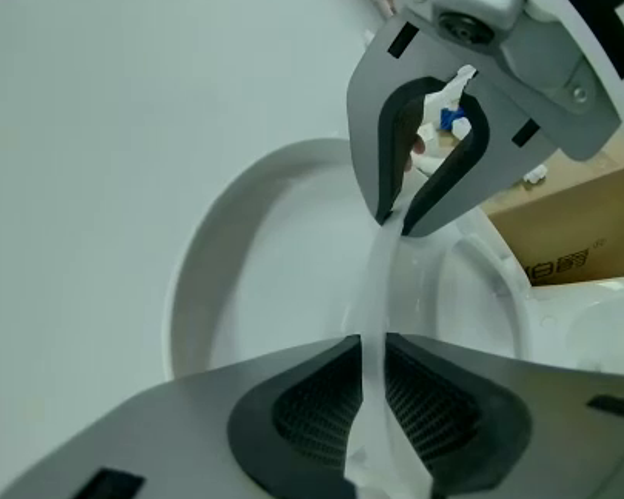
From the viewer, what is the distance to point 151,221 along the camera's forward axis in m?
0.274

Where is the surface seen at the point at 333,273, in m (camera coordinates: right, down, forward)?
(0.017, 0.020, 0.192)

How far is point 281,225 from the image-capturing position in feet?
0.582

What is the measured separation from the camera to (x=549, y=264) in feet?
1.179

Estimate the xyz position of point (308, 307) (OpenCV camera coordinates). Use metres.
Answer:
(-0.003, 0.042, 0.173)

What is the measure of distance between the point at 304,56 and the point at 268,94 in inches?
11.15

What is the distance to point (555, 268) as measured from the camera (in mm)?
361

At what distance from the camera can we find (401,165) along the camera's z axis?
12.1 cm

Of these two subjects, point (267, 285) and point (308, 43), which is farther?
point (308, 43)

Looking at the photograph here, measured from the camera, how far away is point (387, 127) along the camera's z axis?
9.6 centimetres

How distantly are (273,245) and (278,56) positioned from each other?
58.8 centimetres

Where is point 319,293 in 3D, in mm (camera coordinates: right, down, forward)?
(5, 34, 181)

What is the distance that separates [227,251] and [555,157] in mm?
559

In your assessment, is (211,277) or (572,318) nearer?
(211,277)

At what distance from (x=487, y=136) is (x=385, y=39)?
0.197ft

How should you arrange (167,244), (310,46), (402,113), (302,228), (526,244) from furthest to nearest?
(310,46) → (526,244) → (167,244) → (302,228) → (402,113)

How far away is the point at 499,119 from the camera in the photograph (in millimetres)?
64

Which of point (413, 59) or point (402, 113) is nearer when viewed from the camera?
point (413, 59)

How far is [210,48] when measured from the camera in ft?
1.209

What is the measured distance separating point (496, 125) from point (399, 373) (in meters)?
0.114

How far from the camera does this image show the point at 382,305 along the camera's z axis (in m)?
0.115

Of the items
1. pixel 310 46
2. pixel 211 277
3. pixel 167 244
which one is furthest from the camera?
pixel 310 46

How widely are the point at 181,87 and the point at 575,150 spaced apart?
48.2cm
